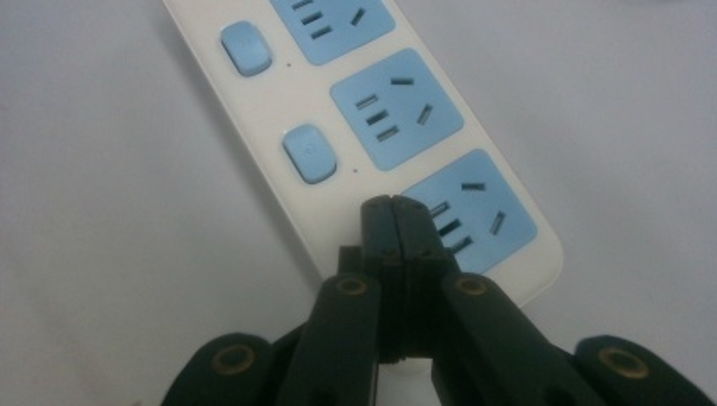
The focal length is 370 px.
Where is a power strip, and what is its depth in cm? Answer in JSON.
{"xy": [359, 129], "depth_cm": 11.9}
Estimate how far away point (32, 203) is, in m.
0.133
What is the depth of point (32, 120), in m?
0.140
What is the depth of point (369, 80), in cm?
12.3
